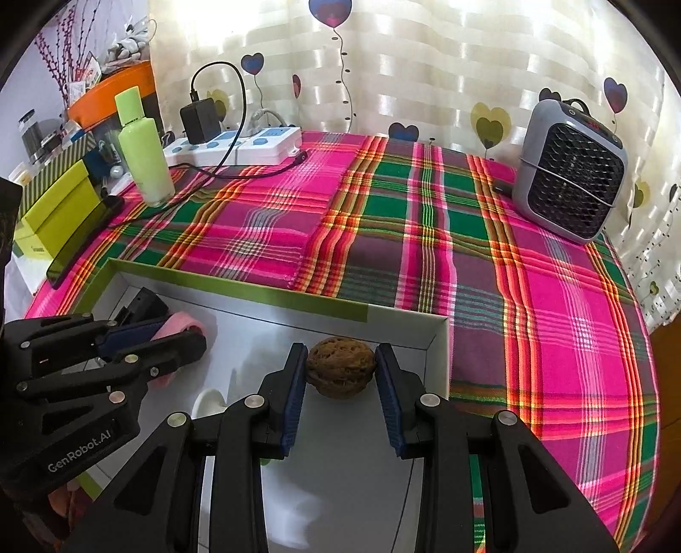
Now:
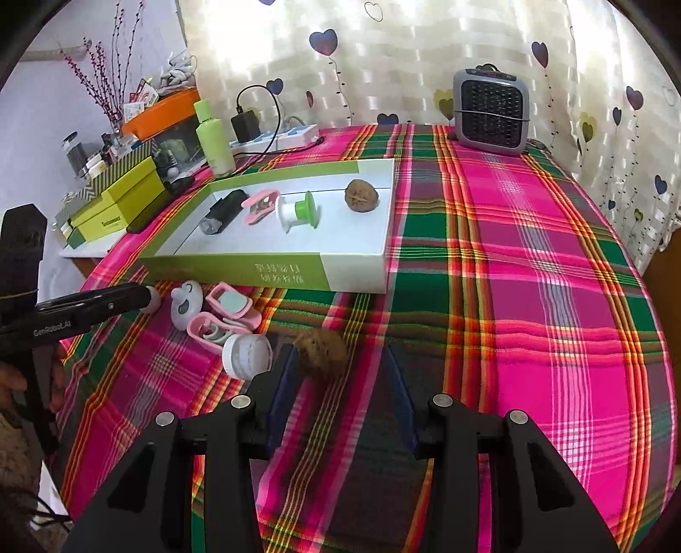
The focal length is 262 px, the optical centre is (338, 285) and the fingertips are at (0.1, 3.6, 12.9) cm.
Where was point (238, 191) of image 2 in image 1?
[152, 294]
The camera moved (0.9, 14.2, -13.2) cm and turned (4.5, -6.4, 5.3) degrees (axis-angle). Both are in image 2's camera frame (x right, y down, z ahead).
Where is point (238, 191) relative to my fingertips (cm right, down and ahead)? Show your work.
Match in image 1: (152, 294)
Lens distortion: too large to triangulate
Depth ≈ 28.7 cm
Right of the camera ≈ -12.1 cm
Down from the camera ≈ -11.4 cm
From the fingertips = (right, down, depth) - fingertips = (-12.1, -11.4, 28.7) - (0.1, 3.6, 12.9) = (-12.2, -15.0, 15.8) cm
Is that point where the fingertips would close? no
